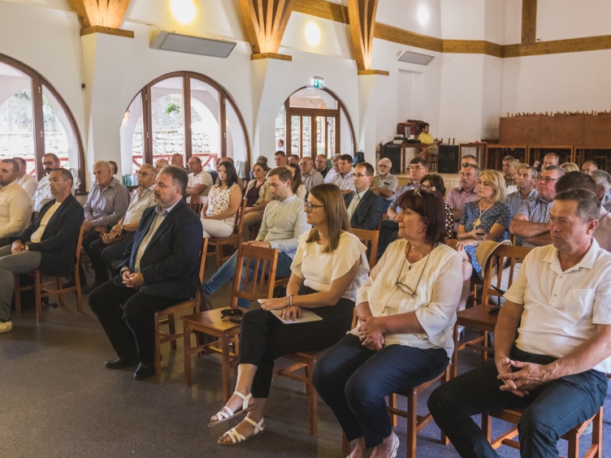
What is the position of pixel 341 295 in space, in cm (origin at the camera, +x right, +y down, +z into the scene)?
(19, 35, 301)

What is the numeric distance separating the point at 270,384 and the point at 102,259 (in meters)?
3.27

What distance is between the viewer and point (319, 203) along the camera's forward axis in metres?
3.01

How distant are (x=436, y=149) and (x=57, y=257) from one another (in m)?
10.3

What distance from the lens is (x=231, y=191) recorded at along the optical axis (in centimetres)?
584

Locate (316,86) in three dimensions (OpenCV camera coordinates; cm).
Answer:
(22, -279, 1115)

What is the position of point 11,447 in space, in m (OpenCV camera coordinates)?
(-1.39, 1.03, 2.85)

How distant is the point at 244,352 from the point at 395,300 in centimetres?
82

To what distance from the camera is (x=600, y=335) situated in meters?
2.12

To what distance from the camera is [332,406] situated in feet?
8.32

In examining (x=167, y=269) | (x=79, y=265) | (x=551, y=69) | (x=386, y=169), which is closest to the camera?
(x=167, y=269)

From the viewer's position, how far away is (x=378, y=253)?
19.8 ft

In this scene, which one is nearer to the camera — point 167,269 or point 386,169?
point 167,269

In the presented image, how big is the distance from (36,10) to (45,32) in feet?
0.88

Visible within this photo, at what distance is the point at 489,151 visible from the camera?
14.0m

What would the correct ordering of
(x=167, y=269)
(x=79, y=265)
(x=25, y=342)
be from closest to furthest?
1. (x=167, y=269)
2. (x=25, y=342)
3. (x=79, y=265)

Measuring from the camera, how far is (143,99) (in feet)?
30.0

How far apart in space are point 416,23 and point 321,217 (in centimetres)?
1120

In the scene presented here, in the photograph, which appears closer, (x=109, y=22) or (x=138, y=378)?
(x=138, y=378)

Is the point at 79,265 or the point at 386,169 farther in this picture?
the point at 386,169

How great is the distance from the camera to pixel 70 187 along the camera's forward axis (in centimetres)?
486

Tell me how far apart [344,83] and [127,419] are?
957 cm

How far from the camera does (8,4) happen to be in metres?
7.18
